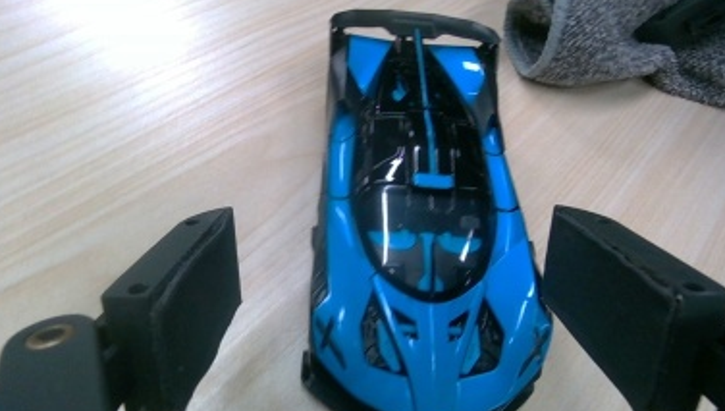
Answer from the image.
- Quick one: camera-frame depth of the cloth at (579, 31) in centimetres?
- 18.9cm.
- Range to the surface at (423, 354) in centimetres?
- 10.6cm.
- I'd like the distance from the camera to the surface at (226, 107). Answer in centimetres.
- 17.5cm.
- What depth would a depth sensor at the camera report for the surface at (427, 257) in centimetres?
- 11.8cm.
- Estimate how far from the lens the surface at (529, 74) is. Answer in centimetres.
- 20.3cm.
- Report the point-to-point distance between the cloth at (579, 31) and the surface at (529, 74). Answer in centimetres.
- 2.7cm.
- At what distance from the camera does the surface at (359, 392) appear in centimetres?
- 10.4cm.
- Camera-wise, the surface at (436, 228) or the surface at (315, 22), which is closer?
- The surface at (436, 228).
